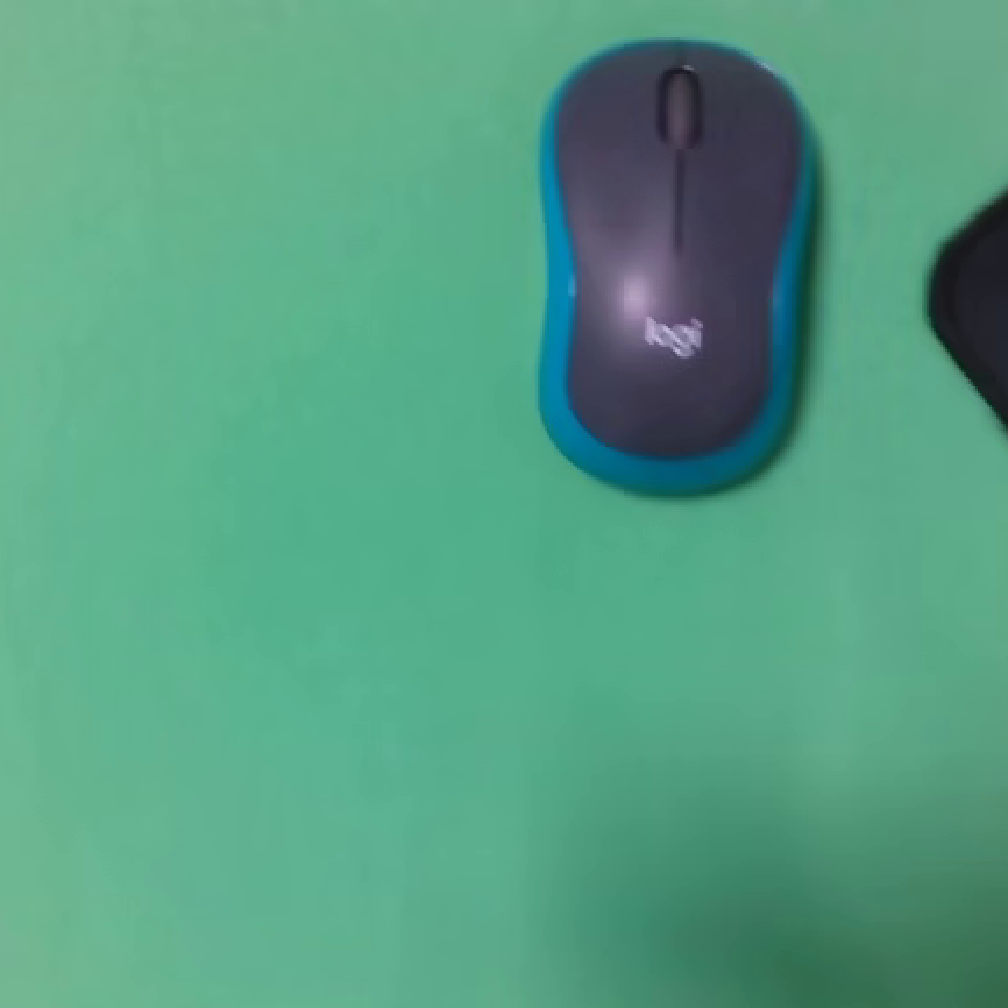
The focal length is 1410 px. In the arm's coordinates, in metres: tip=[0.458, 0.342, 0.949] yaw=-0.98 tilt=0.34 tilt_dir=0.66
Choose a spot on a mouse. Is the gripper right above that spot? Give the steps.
Mouse: pixel (678, 145)
Spot straight below the gripper: (520, 632)
Gap right in the picture ≈ 0.035 m
Gap up in the picture ≈ 0.106 m
Picture right, in the arm's axes = (cos(yaw), sin(yaw)) = (cos(-0.98), sin(-0.98)) = (0.557, -0.830)
Picture up, in the arm's axes = (-sin(yaw), cos(yaw)) = (0.830, 0.557)
Move = gap right × picture right + gap up × picture up = 0.035 × (0.557, -0.830) + 0.106 × (0.830, 0.557) = (0.107, 0.030) m
Goal = tip + move = (0.458, 0.342) + (0.107, 0.030) = (0.565, 0.372) m
Distance to move = √(0.107² + 0.030²) = 0.111 m
Lined up (within 0.02 m)? 0.111 ≥ 0.02, so no
